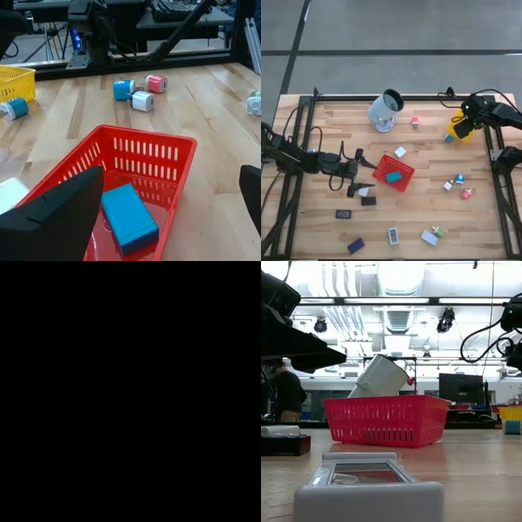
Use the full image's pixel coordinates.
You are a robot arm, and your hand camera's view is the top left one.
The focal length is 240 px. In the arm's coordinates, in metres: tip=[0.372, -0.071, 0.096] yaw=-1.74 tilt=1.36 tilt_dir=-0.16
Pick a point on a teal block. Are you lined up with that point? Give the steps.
Teal block: pixel (129, 217)
Spot straight below the gripper: (172, 246)
Gap right in the image: about -0.034 m
Gap up in the image: about 0.052 m
Image right, in the arm's axes = (cos(yaw), sin(yaw)) = (cos(-1.74), sin(-1.74)) = (-0.168, -0.986)
Image up, in the arm's axes = (-sin(yaw), cos(yaw)) = (0.986, -0.168)
Move = gap right * image right + gap up * image up = -0.034 * (-0.168, -0.986) + 0.052 * (0.986, -0.168) = (0.057, 0.025) m
Goal = tip + move = (0.372, -0.071) + (0.057, 0.025) = (0.429, -0.046) m
Distance to move = sqrt(0.057^2 + 0.025^2) = 0.062 m
Lined up (within 0.02 m)? 0.062 >= 0.02, so no
